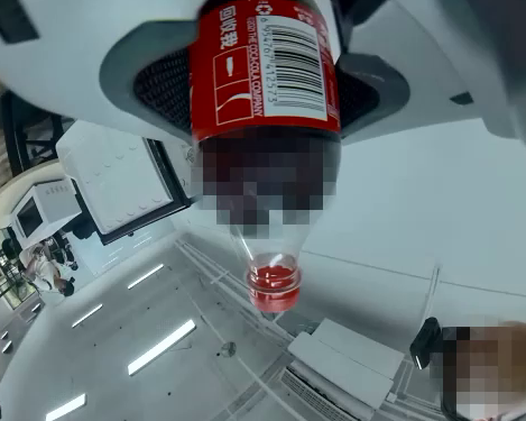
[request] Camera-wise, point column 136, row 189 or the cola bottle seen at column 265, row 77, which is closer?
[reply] the cola bottle seen at column 265, row 77
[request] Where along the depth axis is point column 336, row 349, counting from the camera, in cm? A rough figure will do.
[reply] 115 centimetres
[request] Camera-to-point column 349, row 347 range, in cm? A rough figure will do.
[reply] 113 centimetres
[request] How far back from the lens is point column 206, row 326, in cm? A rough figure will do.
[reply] 281 centimetres
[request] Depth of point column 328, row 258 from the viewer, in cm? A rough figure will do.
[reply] 139 centimetres
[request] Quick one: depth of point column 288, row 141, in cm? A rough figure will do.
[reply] 7 centimetres
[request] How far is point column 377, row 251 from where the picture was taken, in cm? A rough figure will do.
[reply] 101 centimetres
